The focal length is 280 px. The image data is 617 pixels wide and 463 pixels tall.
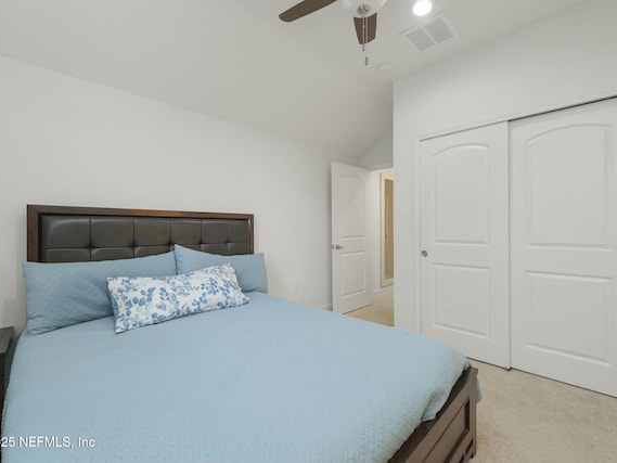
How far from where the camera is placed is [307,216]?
356 cm

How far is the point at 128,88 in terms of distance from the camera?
2.23 metres

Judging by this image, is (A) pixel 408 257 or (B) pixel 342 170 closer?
(A) pixel 408 257

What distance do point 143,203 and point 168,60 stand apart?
3.59 ft

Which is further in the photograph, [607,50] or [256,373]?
[607,50]

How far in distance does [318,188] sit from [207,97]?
165 cm

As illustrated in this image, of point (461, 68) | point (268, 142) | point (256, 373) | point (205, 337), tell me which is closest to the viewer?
point (256, 373)

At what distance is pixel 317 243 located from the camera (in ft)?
12.0

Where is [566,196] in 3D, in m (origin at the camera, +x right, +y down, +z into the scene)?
(1.85, -0.25, 1.94)

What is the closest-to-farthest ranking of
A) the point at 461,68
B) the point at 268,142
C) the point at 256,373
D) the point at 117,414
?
the point at 117,414, the point at 256,373, the point at 461,68, the point at 268,142

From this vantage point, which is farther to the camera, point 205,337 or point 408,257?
point 408,257

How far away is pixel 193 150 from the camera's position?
8.57 feet

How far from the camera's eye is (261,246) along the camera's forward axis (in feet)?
10.3

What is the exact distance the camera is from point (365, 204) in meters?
4.11

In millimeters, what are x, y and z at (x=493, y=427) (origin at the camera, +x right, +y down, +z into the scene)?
(1057, 1116, 1557)

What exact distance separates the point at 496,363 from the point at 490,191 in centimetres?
143

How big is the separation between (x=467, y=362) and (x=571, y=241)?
1.34 m

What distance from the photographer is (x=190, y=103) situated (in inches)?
99.4

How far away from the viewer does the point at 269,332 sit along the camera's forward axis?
4.85 ft

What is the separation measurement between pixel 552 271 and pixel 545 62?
1.54 meters

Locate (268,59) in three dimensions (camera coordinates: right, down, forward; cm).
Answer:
(-33, -144, 238)

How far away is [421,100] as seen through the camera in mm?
2650

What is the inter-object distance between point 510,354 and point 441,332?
0.54 metres
